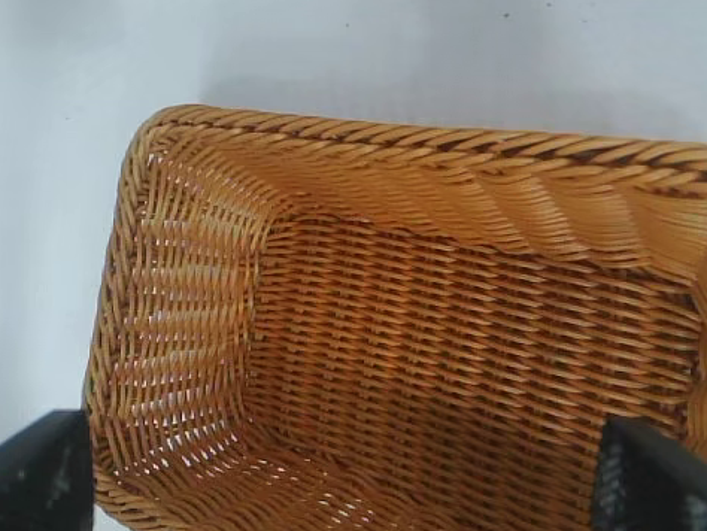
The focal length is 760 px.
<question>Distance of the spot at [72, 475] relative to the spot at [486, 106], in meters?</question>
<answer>0.278 meters.</answer>
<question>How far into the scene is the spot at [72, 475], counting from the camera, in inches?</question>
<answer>4.3 inches.</answer>
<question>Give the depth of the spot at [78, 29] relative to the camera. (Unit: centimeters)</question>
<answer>52.9 centimeters.</answer>
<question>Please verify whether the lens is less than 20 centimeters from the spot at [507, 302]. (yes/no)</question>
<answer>No.</answer>
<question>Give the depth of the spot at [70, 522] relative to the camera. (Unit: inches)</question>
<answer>4.4 inches.</answer>
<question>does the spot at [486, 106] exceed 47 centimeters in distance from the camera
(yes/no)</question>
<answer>No.</answer>
